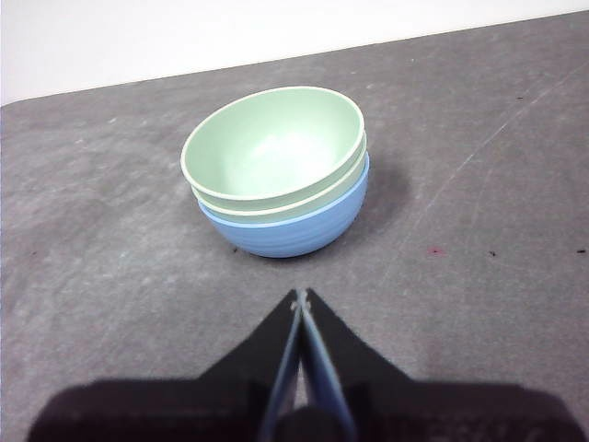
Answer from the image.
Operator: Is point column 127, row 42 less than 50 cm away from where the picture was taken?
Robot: No
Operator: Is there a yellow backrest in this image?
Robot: No
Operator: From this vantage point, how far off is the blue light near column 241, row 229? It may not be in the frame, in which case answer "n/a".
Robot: n/a
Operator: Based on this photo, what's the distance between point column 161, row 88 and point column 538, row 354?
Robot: Around 74.2 cm, point to point.
